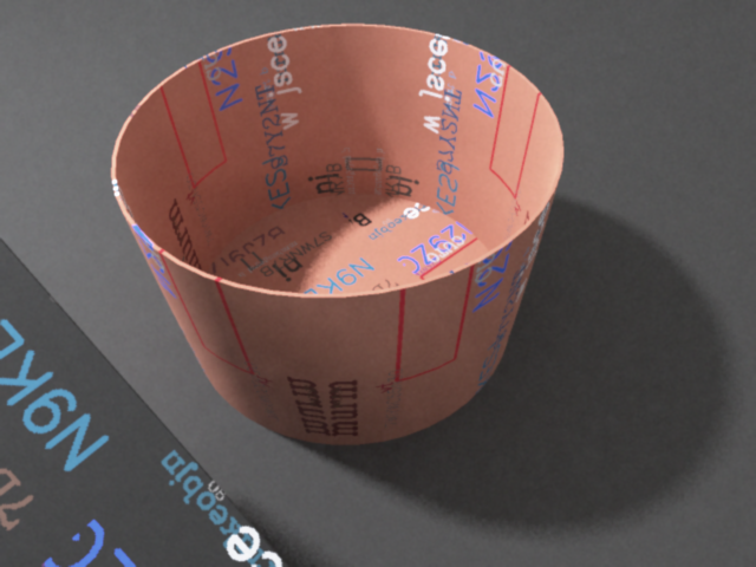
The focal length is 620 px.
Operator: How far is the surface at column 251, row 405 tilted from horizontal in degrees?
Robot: 87 degrees
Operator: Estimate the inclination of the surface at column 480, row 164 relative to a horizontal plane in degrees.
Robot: 87 degrees
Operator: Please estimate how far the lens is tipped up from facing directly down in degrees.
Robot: 41 degrees
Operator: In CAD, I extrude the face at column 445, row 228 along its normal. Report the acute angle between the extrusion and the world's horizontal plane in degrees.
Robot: 90 degrees
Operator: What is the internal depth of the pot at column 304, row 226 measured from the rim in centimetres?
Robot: 10 centimetres
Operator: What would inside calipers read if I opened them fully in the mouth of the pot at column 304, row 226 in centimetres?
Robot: 17 centimetres
